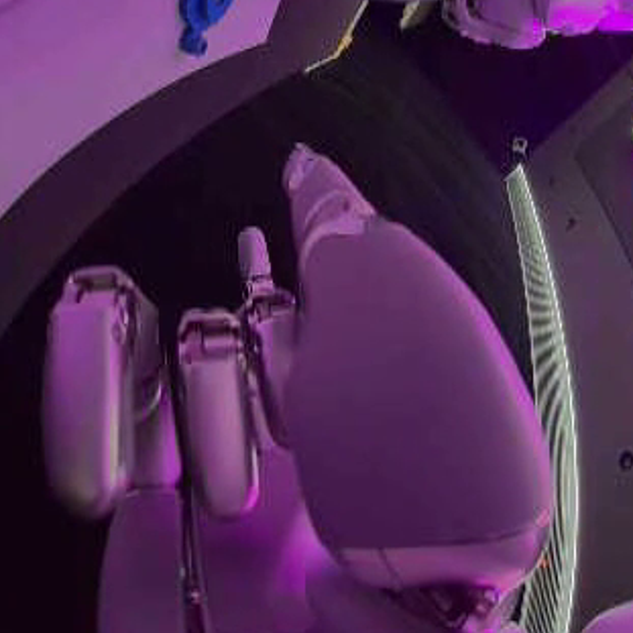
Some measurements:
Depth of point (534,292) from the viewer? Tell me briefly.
The picture puts point (534,292) at a depth of 1.48 m.

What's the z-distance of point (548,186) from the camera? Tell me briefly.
The distance between the lens and point (548,186) is 1.63 m.

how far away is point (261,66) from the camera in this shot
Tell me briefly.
By my estimate, point (261,66) is 0.36 m from the camera.

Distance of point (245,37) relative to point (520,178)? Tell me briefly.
The 3D distance between point (520,178) and point (245,37) comes to 2.78 m.

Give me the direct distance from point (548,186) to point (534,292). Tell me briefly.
The Euclidean distance from point (548,186) to point (534,292) measures 0.84 m.

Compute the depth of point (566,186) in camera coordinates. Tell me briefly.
From the lens, point (566,186) is about 1.43 m away.

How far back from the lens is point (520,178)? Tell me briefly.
The camera sees point (520,178) at a depth of 2.02 m.

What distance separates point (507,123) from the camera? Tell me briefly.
The depth of point (507,123) is 1.91 m.

